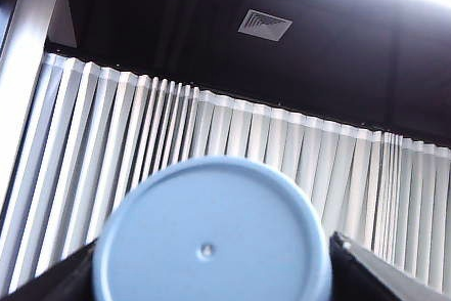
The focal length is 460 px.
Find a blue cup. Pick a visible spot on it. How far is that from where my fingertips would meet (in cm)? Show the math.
Where the fingertips would meet: at (218, 249), depth ~ 13.3 cm
Blue cup: at (213, 271), depth ~ 10.1 cm
Ahead = object depth - fingertip depth = 10.1 - 13.3 = -3.2 cm
Right of the fingertips ~ -0.1 cm
Down from the fingertips ~ -0.2 cm
Total distance = sqrt(ahead**2 + right**2 + down**2) = sqrt((-3.2)**2 + (-0.1)**2 + (-0.2)**2) = 3.2 cm
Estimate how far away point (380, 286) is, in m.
0.098
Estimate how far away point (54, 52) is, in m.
3.189
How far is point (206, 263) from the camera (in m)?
0.102
